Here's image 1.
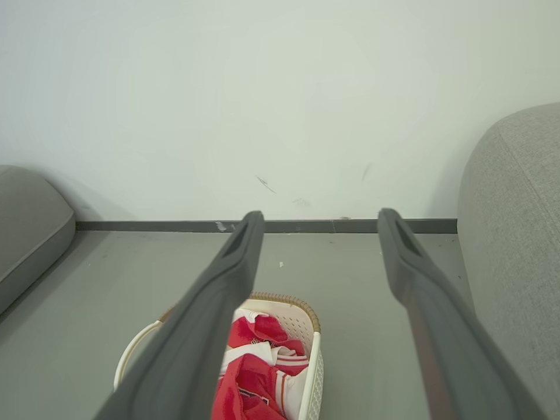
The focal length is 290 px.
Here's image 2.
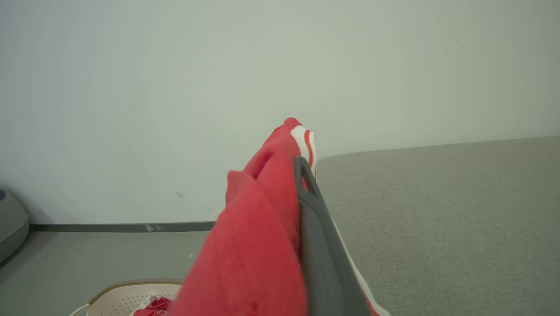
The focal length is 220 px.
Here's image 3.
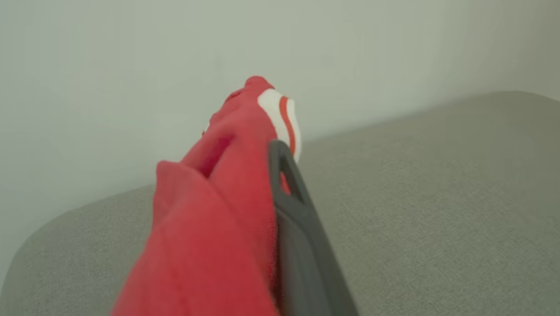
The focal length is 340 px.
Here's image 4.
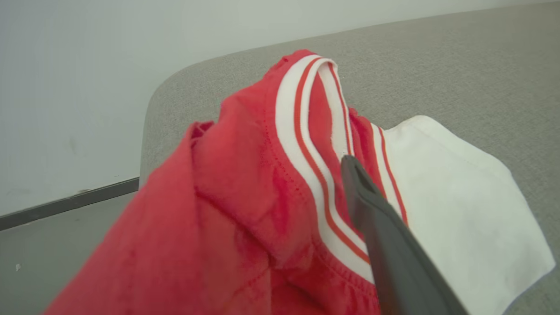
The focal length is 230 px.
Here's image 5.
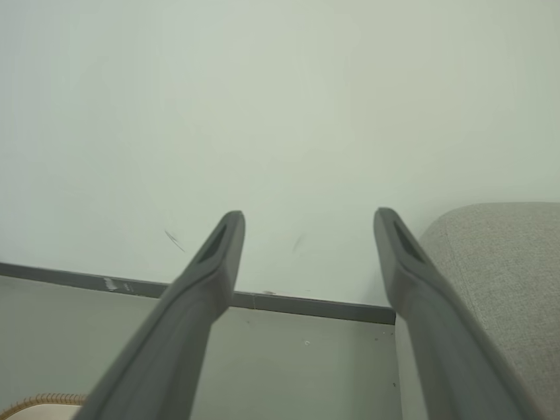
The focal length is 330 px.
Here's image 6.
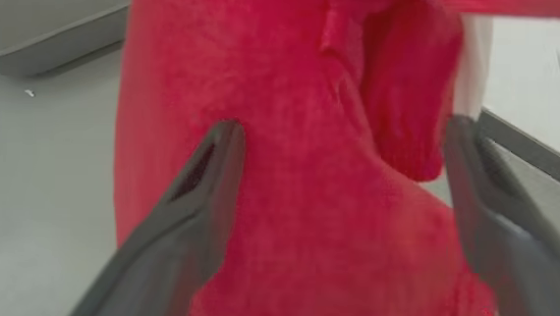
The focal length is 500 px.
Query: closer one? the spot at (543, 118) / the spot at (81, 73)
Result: The closer one is the spot at (543, 118).
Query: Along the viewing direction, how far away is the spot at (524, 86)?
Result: The spot at (524, 86) sits about 681 millimeters away.
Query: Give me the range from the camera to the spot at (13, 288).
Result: 618 millimeters.
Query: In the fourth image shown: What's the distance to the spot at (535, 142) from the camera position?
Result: About 194 millimeters.
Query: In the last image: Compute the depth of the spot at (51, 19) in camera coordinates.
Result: Looks like 852 millimeters.
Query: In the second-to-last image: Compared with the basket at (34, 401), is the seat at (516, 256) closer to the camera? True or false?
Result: True.
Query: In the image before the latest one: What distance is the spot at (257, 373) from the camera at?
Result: Approximately 593 millimeters.
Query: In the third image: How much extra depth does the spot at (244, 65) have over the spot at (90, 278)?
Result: It's 177 millimeters farther away.
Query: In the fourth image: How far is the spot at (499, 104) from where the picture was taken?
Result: Roughly 222 millimeters from the viewpoint.
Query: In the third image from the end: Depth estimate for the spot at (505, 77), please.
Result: I'd say 244 millimeters.
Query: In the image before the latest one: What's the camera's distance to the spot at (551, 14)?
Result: It's roughly 327 millimeters from the lens.
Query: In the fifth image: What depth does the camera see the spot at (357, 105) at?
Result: About 435 millimeters from the camera.
